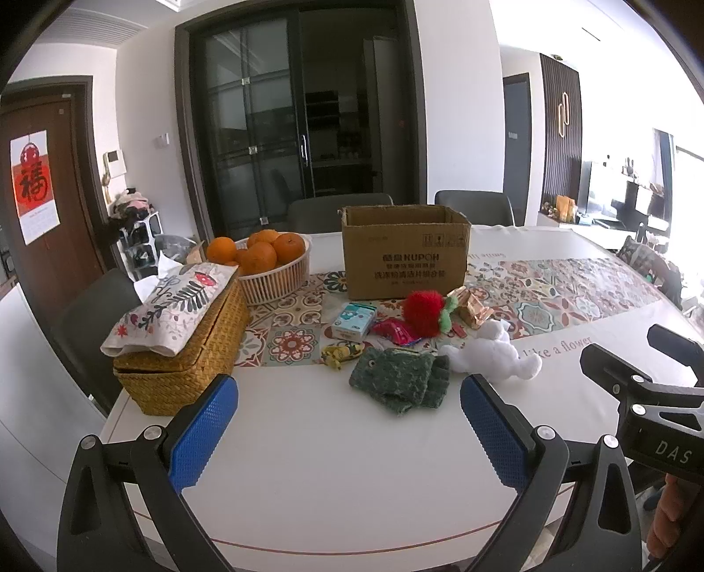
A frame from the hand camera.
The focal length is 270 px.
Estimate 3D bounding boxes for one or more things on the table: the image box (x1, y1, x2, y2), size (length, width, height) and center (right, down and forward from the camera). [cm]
1. green fabric cloth: [349, 347, 449, 415]; [12.6, 8.0, 4.3]; [6.1, 12.1, 32.7] cm

